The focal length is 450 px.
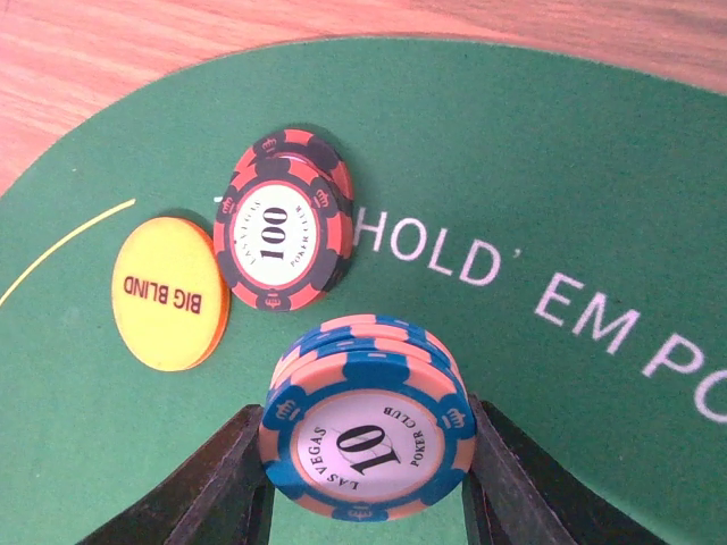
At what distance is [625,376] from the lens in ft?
0.30

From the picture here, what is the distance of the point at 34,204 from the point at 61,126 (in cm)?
3.3

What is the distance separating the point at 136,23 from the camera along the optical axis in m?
0.15

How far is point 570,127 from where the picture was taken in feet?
0.31

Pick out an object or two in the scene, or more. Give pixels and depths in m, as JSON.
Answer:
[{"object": "green felt mat", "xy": [591, 148], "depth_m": 0.092}, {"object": "red-and-black chips", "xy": [281, 233], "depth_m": 0.113}, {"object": "orange disc", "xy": [168, 293], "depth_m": 0.138}]

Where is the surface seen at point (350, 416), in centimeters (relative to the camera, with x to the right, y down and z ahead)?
(-0.3, 2.4, 7.6)

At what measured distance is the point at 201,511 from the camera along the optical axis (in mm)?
58

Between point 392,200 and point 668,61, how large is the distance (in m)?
0.06

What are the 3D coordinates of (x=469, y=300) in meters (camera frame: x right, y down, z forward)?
(0.024, 0.006, 0.103)

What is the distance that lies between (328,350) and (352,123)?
0.213 ft

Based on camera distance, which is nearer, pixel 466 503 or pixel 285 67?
pixel 466 503

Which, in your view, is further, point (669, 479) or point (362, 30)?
point (362, 30)

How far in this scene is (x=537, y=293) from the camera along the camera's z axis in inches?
3.82

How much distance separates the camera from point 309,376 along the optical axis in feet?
0.24

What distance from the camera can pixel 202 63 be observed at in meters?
0.14

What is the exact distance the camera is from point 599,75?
0.299 feet

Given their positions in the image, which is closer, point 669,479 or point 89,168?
point 669,479

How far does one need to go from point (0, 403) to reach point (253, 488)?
0.17m
